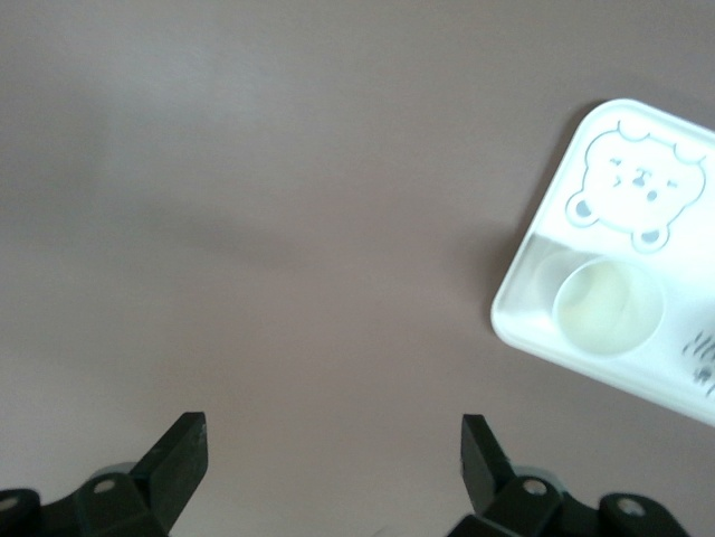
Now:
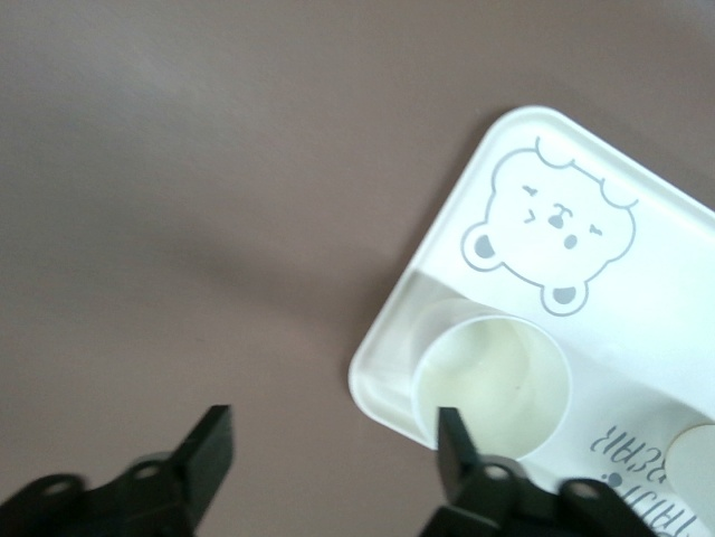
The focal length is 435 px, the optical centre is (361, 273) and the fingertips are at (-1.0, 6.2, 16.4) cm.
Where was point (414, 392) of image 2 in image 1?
[555, 322]
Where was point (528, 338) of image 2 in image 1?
[628, 272]
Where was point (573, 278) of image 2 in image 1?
[656, 223]
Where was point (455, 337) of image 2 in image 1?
[571, 279]
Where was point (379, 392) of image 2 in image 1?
[515, 326]
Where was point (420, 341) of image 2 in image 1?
[546, 284]
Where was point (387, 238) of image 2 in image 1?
[506, 213]
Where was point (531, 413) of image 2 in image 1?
[635, 323]
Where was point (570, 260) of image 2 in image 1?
[652, 209]
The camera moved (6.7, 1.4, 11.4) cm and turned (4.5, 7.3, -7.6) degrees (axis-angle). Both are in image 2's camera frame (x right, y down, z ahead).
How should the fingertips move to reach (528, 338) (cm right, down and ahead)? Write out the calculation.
In image 1: (628, 272)
Lens distortion: small, but the shift is too small to rely on once the turn is undone
Depth by eye ≈ 23.8 cm
Right of the camera ≈ 9.3 cm
Down from the camera ≈ 3.6 cm
From the fingertips = (right, down, depth) - fingertips = (9.3, 3.6, 23.8) - (-1.0, 6.2, 16.4) = (10.3, -2.6, 7.4) cm
Would the fingertips close on that exact spot? no
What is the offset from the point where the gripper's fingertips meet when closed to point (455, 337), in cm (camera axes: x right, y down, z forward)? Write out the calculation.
In image 1: (571, 279)
Lens distortion: too large to triangulate
Depth by eye ≈ 28.0 cm
Right of the camera = (x - centre x) * depth / focal length = (455 - 361) * 28.0 / 435 = 6.1 cm
Down from the camera = (y - centre y) * depth / focal length = (337 - 273) * 28.0 / 435 = 4.1 cm
From the fingertips = (right, down, depth) - fingertips = (6.1, 4.1, 28.0) - (-1.0, 6.2, 16.4) = (7.1, -2.1, 11.6) cm
Would the fingertips close on that exact spot? no
